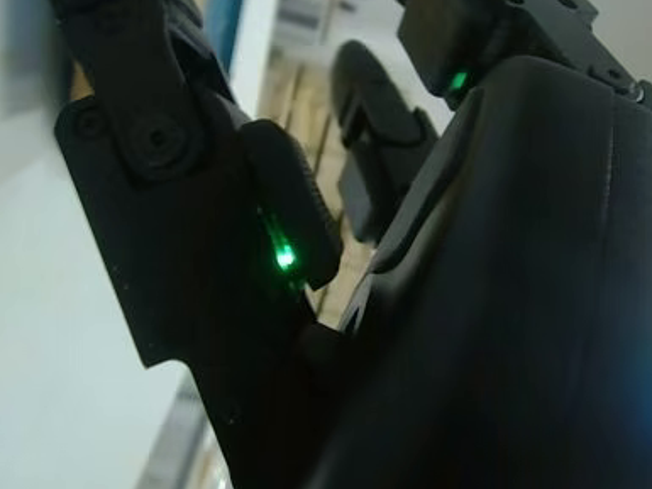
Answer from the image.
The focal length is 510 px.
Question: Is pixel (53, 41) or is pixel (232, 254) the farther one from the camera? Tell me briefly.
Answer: Pixel (53, 41) lies farther out.

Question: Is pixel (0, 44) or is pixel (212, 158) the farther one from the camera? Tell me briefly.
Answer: Pixel (0, 44) lies farther out.

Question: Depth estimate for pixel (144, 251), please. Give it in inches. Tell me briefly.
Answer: Estimated at 2.9 in.

